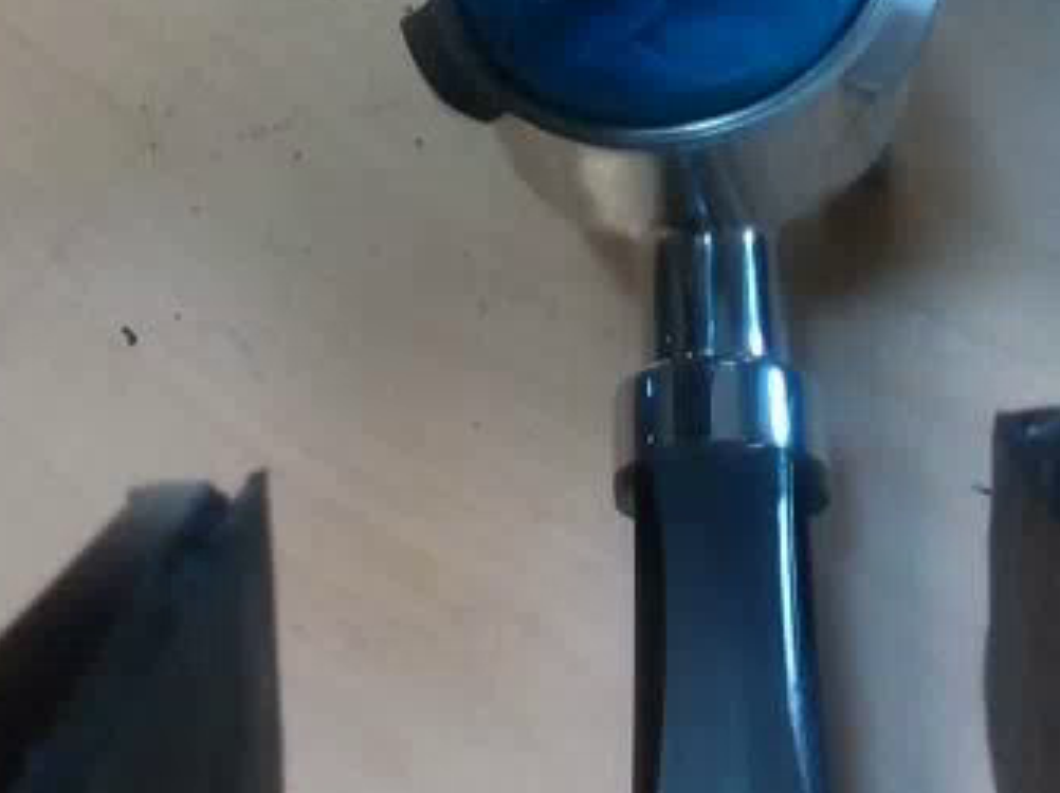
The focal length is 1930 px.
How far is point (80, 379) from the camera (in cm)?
29.3
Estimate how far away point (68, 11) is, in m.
0.338
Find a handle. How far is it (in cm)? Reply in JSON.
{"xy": [731, 734], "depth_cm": 21.2}
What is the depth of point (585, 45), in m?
0.228
